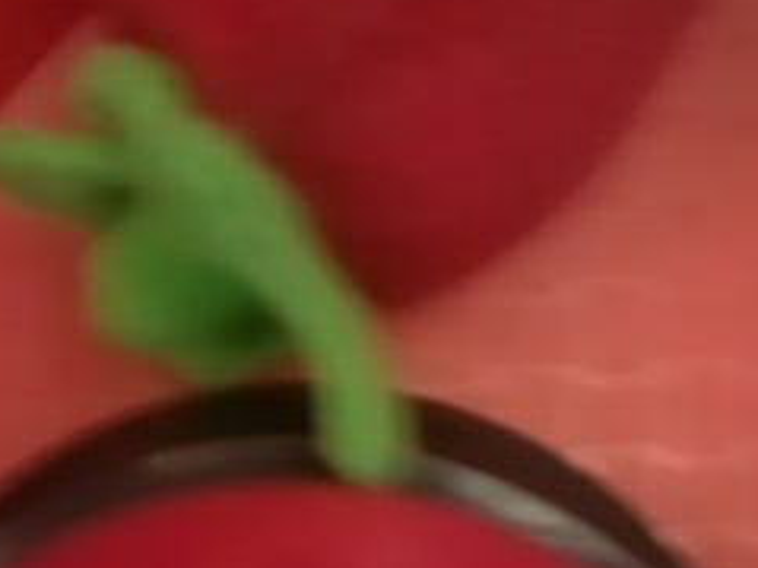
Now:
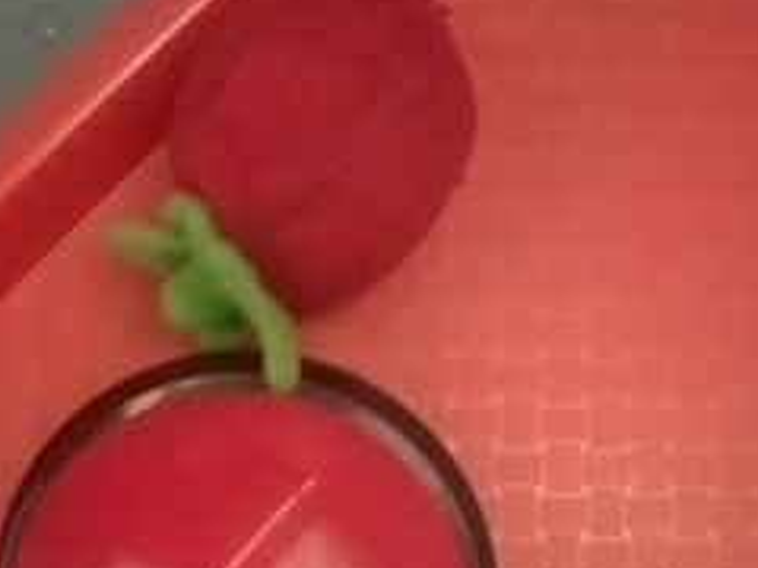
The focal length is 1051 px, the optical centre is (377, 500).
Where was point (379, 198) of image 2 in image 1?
[567, 19]
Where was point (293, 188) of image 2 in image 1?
out of view
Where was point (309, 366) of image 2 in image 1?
[403, 408]
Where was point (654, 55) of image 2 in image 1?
out of view
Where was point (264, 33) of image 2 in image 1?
out of view
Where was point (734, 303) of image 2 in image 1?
out of view
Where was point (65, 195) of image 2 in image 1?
out of view
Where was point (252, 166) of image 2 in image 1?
out of view
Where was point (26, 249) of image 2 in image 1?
out of view
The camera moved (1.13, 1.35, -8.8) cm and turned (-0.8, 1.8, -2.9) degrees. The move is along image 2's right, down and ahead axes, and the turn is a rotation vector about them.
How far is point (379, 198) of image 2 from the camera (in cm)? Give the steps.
Match in image 1: (567, 19)
Lens distortion: too large to triangulate
Depth: about 15.3 cm
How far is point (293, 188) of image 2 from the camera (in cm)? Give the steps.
Match in image 1: out of view, so can't triangulate
Depth: about 15.0 cm
